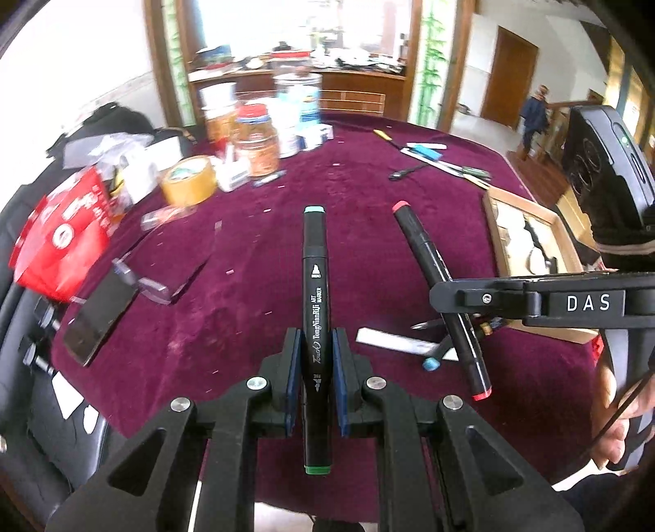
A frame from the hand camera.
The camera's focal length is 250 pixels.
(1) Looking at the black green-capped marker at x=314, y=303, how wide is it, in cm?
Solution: 1.4 centimeters.
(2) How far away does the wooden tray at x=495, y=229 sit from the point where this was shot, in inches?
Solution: 13.6 inches.
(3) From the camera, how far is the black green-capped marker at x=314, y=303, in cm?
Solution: 12.2 centimeters.
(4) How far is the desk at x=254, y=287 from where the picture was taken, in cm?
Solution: 30.4 centimeters.
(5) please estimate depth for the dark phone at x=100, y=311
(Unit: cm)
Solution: 25.7 centimeters.
